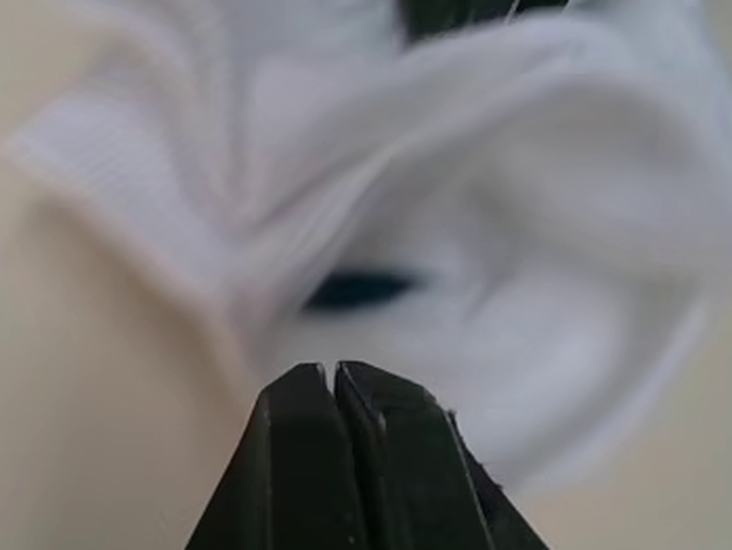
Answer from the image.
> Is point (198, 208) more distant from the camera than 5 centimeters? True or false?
True
